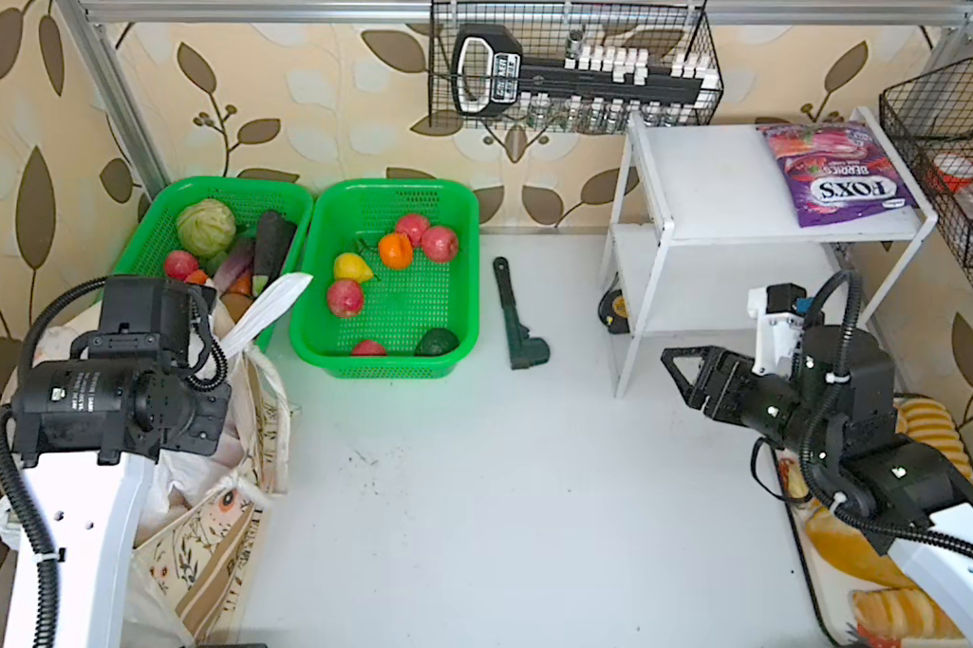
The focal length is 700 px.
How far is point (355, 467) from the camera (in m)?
0.949
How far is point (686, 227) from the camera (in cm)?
77.1
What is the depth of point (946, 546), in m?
0.480
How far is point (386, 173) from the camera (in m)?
1.166
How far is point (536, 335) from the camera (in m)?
1.080
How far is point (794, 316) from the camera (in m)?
0.664
